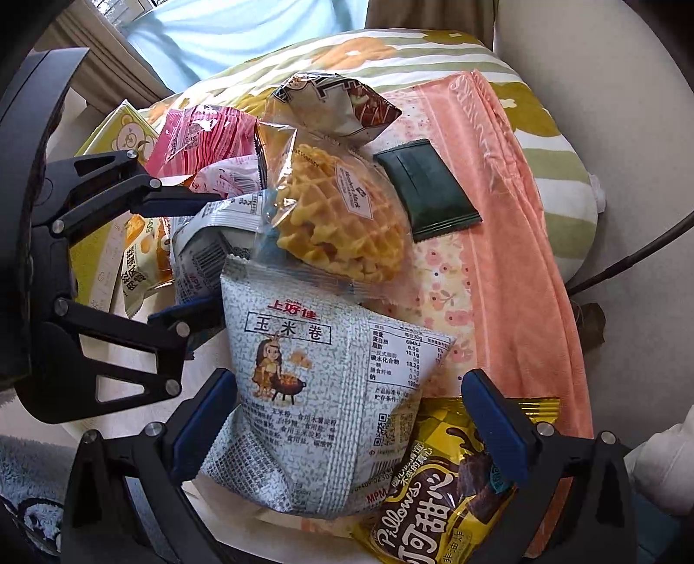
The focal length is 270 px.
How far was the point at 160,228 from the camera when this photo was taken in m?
0.17

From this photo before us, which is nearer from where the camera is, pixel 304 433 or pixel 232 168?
pixel 304 433

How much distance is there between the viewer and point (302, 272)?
0.397 ft

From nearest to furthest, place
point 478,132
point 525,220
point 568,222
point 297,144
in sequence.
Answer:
point 525,220 → point 297,144 → point 478,132 → point 568,222

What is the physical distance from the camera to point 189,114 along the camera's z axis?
0.19 m

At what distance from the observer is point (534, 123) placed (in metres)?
0.36

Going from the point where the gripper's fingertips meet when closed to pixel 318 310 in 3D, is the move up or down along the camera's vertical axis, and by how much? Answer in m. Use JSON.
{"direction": "up", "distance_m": 0.030}

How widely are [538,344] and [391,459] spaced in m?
0.08

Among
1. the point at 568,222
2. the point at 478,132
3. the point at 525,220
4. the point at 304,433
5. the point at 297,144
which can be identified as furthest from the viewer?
the point at 568,222

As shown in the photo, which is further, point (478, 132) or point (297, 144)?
point (478, 132)

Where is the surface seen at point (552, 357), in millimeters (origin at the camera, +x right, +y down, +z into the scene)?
(82, 25, 82)

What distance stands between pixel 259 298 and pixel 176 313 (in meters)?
0.04

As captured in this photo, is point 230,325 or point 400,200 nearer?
point 230,325

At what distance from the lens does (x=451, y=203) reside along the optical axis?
6.56 inches

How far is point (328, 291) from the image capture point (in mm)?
124

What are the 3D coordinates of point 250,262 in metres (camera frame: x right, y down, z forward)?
(-0.044, -0.015, 0.114)

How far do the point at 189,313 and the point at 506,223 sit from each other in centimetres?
17.2

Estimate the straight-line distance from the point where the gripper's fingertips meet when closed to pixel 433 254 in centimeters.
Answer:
9.2

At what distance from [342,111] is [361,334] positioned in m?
0.16

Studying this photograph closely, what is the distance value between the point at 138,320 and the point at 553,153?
0.68 m

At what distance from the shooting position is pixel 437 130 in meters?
0.20

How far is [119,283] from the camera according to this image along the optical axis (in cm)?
23.5

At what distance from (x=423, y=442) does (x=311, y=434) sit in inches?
2.12

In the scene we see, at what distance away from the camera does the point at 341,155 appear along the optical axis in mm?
153

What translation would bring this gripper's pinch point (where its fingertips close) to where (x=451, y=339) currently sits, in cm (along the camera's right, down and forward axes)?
(5.2, -1.4, 0.0)

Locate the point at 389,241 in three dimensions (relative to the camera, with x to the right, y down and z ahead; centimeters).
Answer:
(2.2, -2.9, 14.1)

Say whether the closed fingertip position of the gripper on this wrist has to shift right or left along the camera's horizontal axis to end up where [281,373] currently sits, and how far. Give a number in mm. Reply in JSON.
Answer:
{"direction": "left", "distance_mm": 26}
